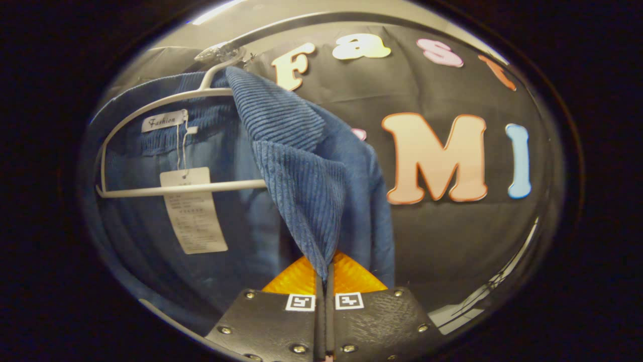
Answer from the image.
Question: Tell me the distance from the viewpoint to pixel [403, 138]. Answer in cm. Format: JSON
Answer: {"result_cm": 42}

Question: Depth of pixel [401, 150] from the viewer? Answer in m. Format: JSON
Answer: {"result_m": 0.43}

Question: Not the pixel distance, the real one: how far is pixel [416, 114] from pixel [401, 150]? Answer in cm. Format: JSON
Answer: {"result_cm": 14}

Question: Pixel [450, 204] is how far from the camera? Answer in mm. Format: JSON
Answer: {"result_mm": 370}

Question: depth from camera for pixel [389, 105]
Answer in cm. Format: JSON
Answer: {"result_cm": 43}

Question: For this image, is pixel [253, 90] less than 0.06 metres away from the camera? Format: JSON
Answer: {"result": false}

